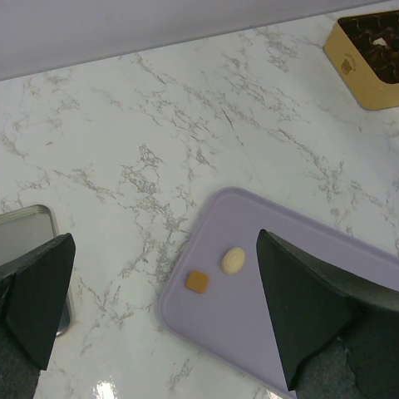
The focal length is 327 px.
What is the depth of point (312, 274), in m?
0.094
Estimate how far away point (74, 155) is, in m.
0.513
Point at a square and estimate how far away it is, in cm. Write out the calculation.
Pixel: (198, 282)
Edge pixels: (188, 277), (208, 286)
Apparent span = sqrt((208 - 188)^2 + (286 - 277)^2) = 22 px
True span ≈ 2.7 cm
Depth = focal length * true span / apparent span = 327 * 2.7 / 22 = 40.1 cm
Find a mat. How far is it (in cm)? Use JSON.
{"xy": [229, 307], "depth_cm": 40.3}
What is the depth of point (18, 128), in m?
0.539
